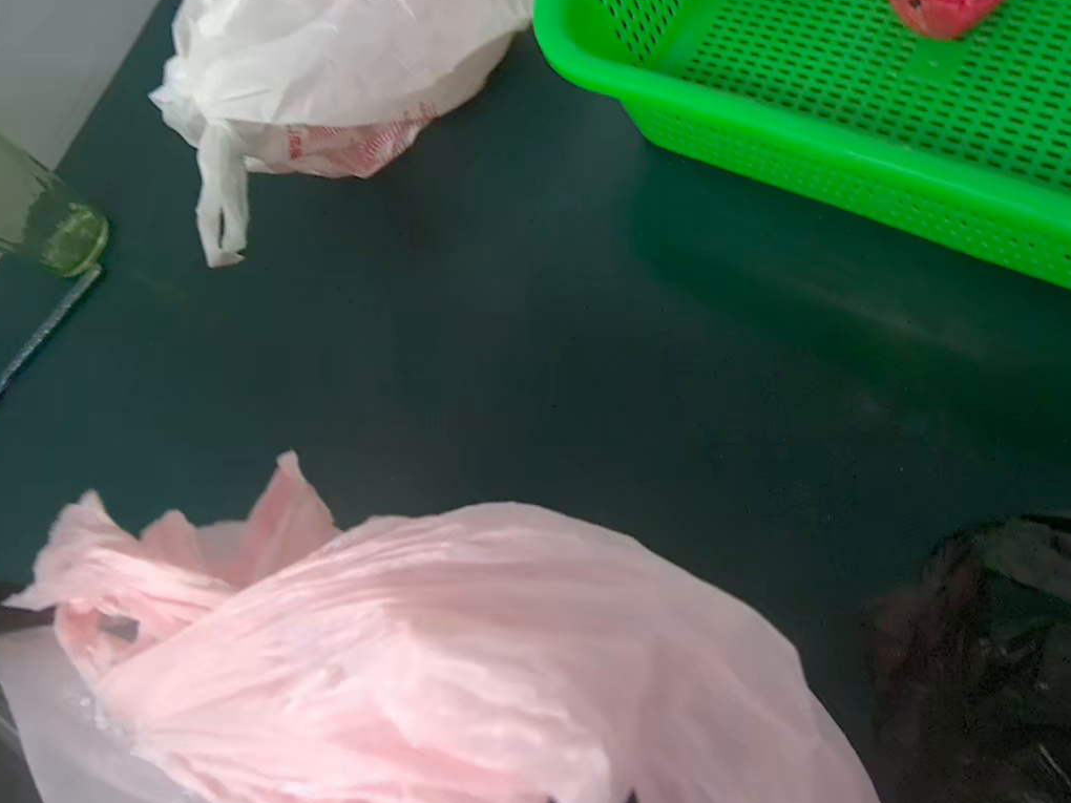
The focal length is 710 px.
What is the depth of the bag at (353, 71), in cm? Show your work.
Actual size ≈ 20.6 cm
Opposite edges: (162, 84), (497, 62)
Size in pixels = √((497 - 162)² + (84 - 62)²) = 336 px
Distance from the camera = focal length × actual size / size in pixels = 710 × 20.6 / 336 = 43.5 cm
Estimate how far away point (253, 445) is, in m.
0.468
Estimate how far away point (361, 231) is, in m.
0.504
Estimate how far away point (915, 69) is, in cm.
40.7
